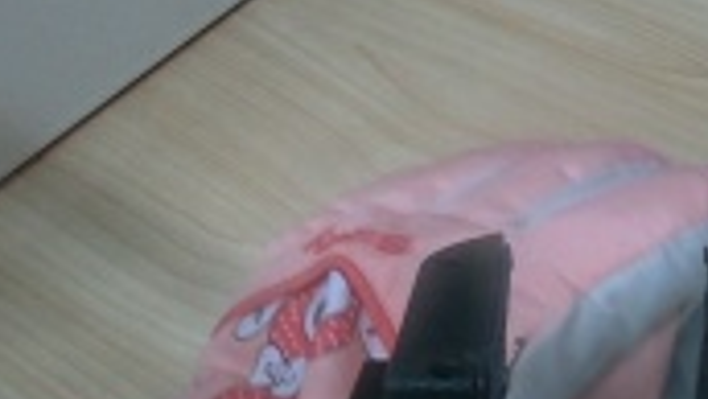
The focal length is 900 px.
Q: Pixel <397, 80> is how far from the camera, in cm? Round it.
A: 34 cm
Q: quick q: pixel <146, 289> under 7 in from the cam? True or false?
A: False
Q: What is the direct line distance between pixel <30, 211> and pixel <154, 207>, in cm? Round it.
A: 4 cm
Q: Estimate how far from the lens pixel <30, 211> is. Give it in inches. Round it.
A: 13 in
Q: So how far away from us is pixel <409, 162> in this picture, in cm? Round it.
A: 31 cm
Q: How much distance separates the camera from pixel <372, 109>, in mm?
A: 333 mm
